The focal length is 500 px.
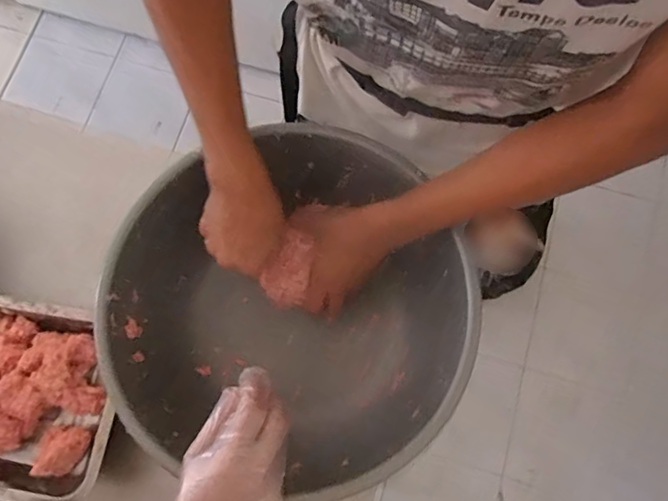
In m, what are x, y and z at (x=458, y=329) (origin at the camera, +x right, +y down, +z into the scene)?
(0.151, 0.096, 0.598)

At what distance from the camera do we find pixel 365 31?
0.38m

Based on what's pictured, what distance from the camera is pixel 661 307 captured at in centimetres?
138.0

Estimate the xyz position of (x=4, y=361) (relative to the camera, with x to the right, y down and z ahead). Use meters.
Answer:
(-0.374, 0.126, 0.577)

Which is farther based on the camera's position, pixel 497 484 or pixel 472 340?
pixel 497 484

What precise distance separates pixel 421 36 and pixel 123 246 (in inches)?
13.96

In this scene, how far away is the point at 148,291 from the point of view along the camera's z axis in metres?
0.56

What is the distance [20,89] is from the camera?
164.8 centimetres

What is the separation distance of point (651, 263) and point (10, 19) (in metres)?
2.17

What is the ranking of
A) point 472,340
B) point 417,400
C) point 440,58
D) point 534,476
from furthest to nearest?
1. point 534,476
2. point 417,400
3. point 472,340
4. point 440,58

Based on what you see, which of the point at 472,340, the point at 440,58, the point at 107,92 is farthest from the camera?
the point at 107,92

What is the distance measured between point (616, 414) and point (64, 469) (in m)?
1.37

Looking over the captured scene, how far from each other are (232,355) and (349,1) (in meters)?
0.44

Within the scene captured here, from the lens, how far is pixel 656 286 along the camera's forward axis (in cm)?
138.3

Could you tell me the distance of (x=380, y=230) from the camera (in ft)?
1.68

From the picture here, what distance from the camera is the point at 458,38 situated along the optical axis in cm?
31.1

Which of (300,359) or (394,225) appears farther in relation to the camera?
(300,359)

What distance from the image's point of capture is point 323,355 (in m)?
0.63

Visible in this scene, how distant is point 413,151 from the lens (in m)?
0.55

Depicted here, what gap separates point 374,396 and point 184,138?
1.27 meters

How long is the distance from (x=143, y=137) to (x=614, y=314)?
152.9cm

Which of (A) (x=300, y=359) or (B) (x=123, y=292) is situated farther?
(A) (x=300, y=359)

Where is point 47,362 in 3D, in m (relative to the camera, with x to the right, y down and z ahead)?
(-0.320, 0.125, 0.566)
